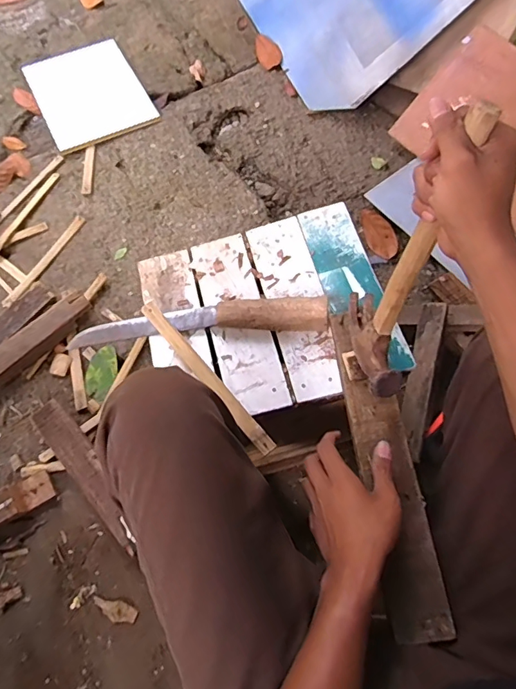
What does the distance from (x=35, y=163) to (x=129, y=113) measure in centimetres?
28.9

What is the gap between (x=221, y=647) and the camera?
399 millimetres

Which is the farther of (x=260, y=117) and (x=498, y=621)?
(x=260, y=117)

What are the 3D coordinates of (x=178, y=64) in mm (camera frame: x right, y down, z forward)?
(-240, -843, 1422)

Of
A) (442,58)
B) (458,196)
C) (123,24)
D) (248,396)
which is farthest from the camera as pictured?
(123,24)

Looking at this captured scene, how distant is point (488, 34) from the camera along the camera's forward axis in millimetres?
1108

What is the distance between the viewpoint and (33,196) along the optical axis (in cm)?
120.1

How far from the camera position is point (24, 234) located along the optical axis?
115.6 cm

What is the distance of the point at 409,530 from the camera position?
0.511 metres

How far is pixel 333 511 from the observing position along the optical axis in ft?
1.560

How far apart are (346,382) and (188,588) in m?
0.290

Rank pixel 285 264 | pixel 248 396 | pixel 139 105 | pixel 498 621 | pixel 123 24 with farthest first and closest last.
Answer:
pixel 123 24
pixel 139 105
pixel 285 264
pixel 248 396
pixel 498 621

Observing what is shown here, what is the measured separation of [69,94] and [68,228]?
0.456 m

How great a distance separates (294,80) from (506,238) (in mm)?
1180

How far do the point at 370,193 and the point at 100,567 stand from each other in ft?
3.300

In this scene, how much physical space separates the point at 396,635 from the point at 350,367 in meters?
0.284

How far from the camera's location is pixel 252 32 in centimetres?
144.5

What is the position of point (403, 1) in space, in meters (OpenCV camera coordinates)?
(0.357, -0.843, 1.161)

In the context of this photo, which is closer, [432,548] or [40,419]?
[432,548]

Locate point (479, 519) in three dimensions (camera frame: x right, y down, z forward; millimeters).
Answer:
(224, 177, 478)

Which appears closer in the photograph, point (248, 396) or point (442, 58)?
point (248, 396)

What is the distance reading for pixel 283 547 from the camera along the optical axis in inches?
18.78

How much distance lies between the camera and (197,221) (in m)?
1.167
